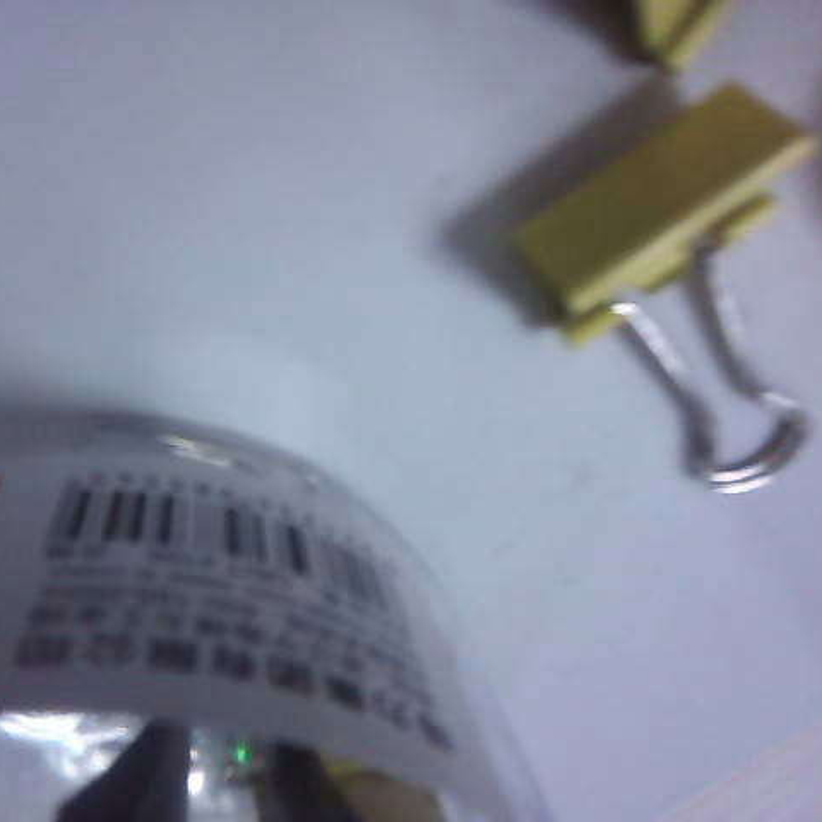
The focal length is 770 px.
What is the current distance between the fingertips and the clip at 648,221?
73 mm.

